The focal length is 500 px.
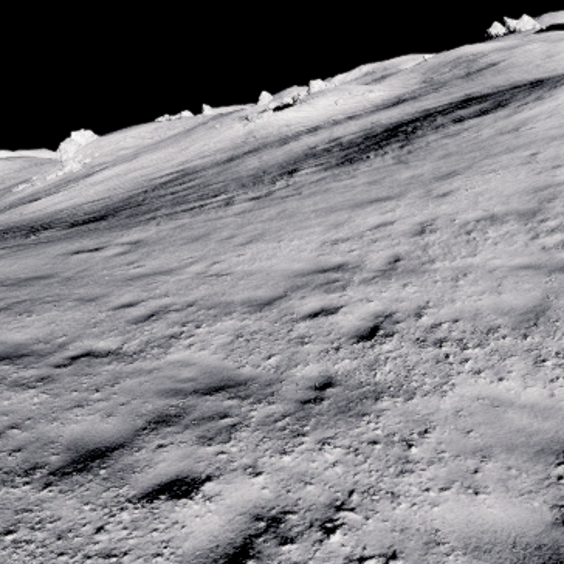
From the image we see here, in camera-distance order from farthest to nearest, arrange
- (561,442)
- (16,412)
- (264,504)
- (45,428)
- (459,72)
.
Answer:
(459,72) → (16,412) → (45,428) → (561,442) → (264,504)

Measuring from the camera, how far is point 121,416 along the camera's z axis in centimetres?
584

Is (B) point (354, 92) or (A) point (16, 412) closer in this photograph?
(A) point (16, 412)

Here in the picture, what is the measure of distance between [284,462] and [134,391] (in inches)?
105

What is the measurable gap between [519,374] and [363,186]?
33.4 ft

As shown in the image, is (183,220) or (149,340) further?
(183,220)

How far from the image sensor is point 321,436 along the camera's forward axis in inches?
199

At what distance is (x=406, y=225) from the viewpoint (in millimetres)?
11013

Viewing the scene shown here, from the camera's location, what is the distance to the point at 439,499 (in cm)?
411

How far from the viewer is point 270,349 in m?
7.14

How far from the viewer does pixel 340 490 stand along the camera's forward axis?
4298 millimetres

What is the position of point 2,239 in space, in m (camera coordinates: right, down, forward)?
(-13.66, -2.03, 24.11)

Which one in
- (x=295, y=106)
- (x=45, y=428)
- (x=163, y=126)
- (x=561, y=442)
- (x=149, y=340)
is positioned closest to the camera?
(x=561, y=442)

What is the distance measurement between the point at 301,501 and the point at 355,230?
796cm

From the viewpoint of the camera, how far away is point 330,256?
1031 centimetres

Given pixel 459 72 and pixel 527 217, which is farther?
pixel 459 72

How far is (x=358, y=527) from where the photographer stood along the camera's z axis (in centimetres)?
389

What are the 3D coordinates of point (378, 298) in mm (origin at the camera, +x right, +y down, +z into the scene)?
(1570, 283, 8100)

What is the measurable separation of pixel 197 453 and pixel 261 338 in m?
2.73

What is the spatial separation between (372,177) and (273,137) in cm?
2686

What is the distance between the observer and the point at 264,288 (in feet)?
30.6

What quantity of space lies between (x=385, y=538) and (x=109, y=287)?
8801 millimetres

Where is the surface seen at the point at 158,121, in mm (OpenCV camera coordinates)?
(-15631, -20106, 63969)
